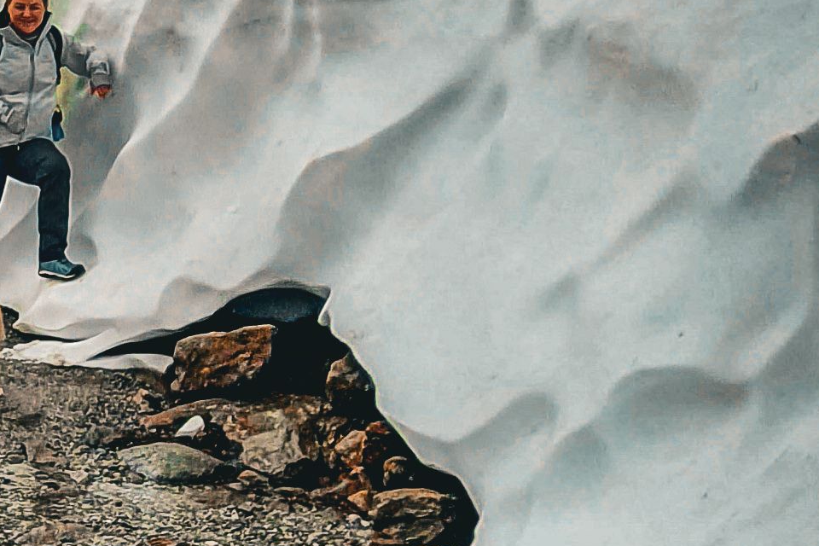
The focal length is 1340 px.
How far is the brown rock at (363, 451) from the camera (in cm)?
384.8
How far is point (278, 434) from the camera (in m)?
4.03
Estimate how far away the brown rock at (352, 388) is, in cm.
404.3
